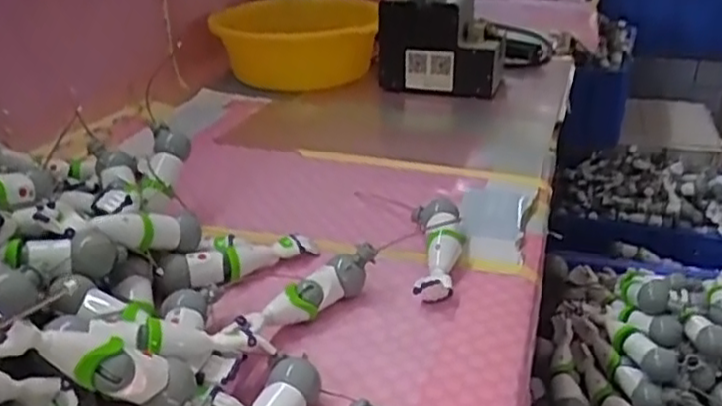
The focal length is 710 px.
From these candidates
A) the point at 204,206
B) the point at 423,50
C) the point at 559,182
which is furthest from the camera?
the point at 559,182

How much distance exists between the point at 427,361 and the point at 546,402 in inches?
12.95

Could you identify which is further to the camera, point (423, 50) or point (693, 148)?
point (693, 148)

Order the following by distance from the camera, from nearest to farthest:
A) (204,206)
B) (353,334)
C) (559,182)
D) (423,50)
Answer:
(353,334) < (204,206) < (423,50) < (559,182)

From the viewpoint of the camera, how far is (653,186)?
2071mm

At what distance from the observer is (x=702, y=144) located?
2.26m

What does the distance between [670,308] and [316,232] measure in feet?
1.41

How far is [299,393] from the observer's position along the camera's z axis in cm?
46.8

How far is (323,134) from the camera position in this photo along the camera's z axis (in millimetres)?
1073

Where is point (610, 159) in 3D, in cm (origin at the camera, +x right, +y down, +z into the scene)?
(75.9, -13.1, 216.6)

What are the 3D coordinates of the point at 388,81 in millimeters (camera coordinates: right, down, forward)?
(43, -192, 1121)

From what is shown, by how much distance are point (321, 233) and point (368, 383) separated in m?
0.25

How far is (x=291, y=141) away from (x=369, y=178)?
286 millimetres

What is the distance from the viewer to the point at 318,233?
74.3cm

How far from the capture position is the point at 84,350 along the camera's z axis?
1.332 ft

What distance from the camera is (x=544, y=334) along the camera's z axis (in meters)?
0.88

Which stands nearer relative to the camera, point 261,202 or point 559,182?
point 261,202

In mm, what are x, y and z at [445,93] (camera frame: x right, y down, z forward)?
(131, -169, 1098)

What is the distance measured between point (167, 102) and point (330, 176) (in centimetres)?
39.4

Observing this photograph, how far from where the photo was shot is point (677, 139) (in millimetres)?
2318

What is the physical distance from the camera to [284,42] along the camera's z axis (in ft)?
4.08

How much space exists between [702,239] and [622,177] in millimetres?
371
